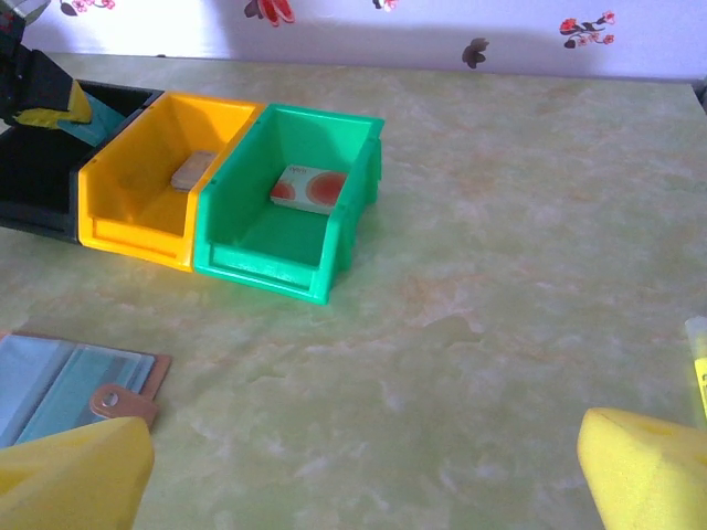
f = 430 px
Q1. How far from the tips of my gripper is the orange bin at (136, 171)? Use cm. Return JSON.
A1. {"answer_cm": 41.7}

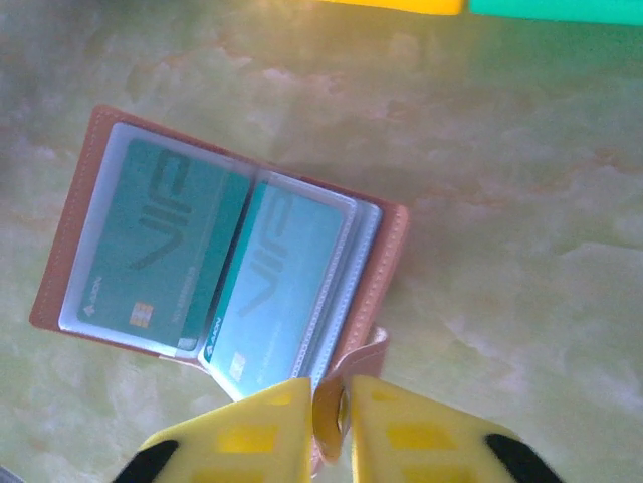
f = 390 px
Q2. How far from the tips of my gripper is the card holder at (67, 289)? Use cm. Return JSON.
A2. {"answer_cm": 13.9}

